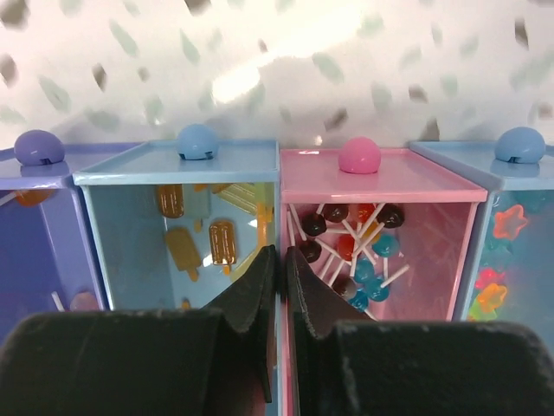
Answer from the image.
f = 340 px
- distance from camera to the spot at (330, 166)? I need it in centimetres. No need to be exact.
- 16 cm
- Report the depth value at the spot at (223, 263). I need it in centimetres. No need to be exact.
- 22 cm
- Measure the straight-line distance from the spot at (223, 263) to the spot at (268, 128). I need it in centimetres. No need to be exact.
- 9 cm
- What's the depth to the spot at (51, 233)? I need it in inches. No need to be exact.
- 8 in
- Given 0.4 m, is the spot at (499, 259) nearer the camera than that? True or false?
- true
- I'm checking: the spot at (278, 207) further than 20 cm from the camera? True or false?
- false
